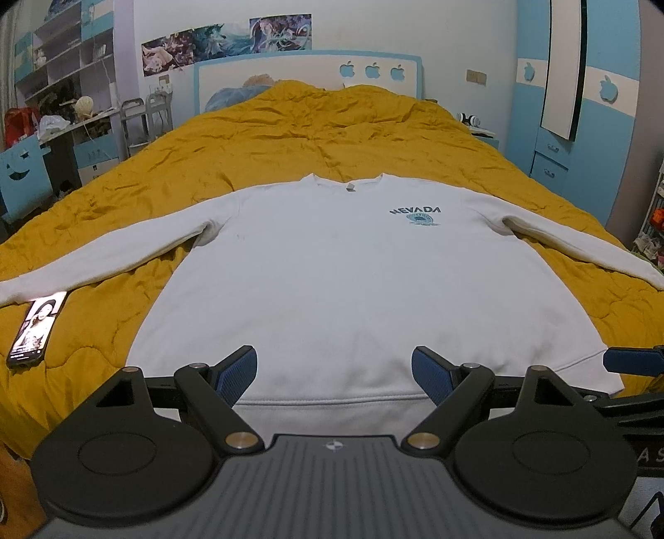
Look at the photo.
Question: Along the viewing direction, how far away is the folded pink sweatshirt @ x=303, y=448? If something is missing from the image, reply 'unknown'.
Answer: unknown

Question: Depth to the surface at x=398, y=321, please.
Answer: approx. 27.5 cm

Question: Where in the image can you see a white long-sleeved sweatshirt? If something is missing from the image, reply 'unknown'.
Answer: x=332, y=282

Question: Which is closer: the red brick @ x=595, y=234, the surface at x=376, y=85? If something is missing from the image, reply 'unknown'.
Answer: unknown

